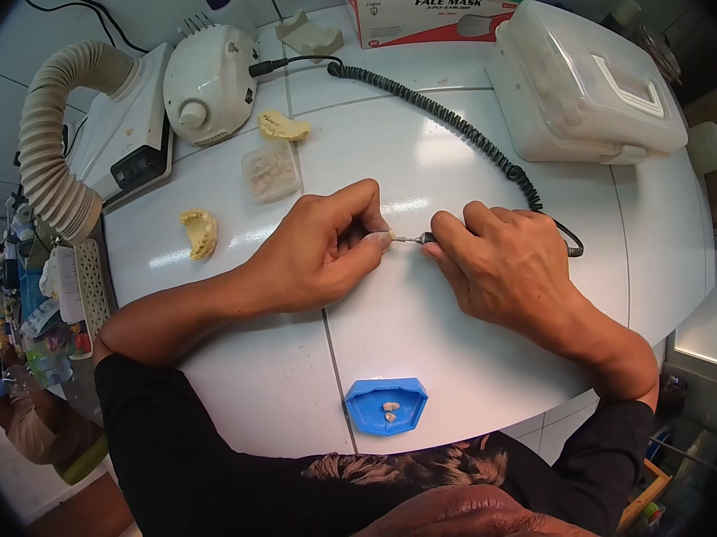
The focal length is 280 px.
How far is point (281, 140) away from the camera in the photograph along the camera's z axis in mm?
253

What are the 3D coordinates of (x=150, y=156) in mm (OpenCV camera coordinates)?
(-234, -124, 225)

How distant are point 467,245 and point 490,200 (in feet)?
0.311

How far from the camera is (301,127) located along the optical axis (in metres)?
0.245

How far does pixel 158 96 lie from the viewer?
0.690ft

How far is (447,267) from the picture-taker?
0.722 ft

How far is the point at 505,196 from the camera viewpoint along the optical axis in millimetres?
250

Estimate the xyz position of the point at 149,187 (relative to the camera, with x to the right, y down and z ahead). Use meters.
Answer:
(-0.270, -0.103, 0.269)

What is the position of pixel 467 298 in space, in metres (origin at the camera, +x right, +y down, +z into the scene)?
(0.091, 0.026, 0.216)

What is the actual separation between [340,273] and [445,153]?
0.551 ft

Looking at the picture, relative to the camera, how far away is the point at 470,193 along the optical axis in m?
0.256

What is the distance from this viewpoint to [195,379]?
290 millimetres

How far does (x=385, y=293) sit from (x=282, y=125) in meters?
0.204

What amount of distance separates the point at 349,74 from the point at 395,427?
387 millimetres

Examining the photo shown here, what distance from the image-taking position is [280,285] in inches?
7.60

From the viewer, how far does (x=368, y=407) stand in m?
0.262

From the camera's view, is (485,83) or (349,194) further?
(485,83)

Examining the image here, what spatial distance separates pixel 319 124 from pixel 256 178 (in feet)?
0.293

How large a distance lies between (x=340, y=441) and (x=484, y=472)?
6.81 inches
